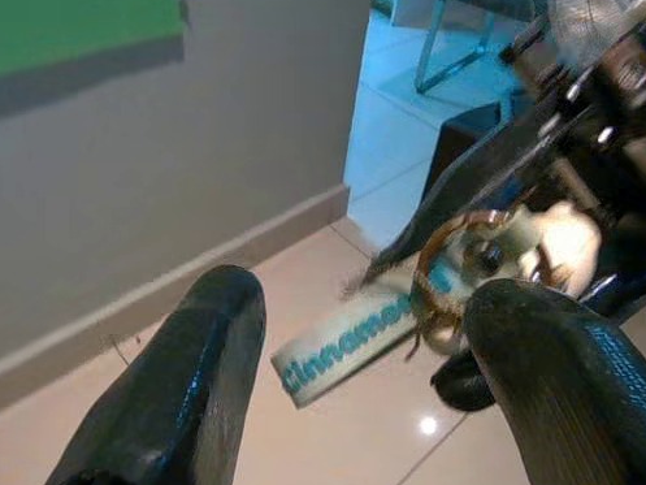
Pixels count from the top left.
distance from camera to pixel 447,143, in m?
1.051 m

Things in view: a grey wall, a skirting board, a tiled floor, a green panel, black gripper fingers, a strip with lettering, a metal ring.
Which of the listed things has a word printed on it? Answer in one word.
Strip

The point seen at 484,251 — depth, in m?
0.112 m

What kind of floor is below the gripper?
A pale, shiny tiled floor

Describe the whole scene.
Two black gripper fingers reach in from the bottom of the view, with a pale strip with blue-green lettering and a metal ring hanging near the right one. Other dark robotic parts are at the right. Behind them are a pale tiled floor and a grey wall with a skirting board and part of a green panel, and the legs of some furniture show in a bluish area beyond the wall.

